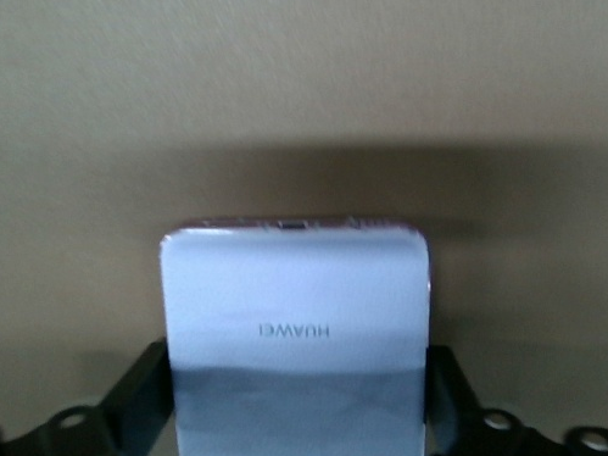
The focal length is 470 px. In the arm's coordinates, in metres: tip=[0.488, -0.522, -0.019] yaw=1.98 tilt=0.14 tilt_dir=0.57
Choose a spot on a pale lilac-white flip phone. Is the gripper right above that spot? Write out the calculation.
Pale lilac-white flip phone: pixel (296, 340)
Spot straight below the gripper: (300, 359)
Error right in the image: about 0.000 m
Error up in the image: about 0.024 m
Image right, in the arm's axes = (cos(yaw), sin(yaw)) = (cos(1.98), sin(1.98)) = (-0.398, 0.917)
Image up, in the arm's axes = (-sin(yaw), cos(yaw)) = (-0.917, -0.398)
Move = error right * image right + error up * image up = 0.000 * (-0.398, 0.917) + 0.024 * (-0.917, -0.398) = (-0.022, -0.010) m
Goal = tip + move = (0.488, -0.522) + (-0.022, -0.010) = (0.466, -0.532) m
Length of the move = sqrt((-0.022)^2 + (-0.010)^2) = 0.024 m
Lined up (within 0.02 m)? 0.024 >= 0.02, so no
